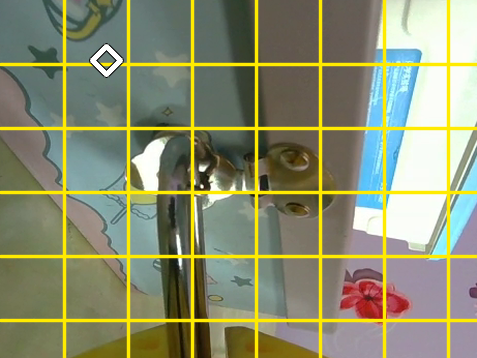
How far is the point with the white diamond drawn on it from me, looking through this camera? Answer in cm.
6.3 cm.
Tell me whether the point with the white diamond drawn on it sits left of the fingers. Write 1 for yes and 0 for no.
1
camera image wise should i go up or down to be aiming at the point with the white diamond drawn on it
Up.
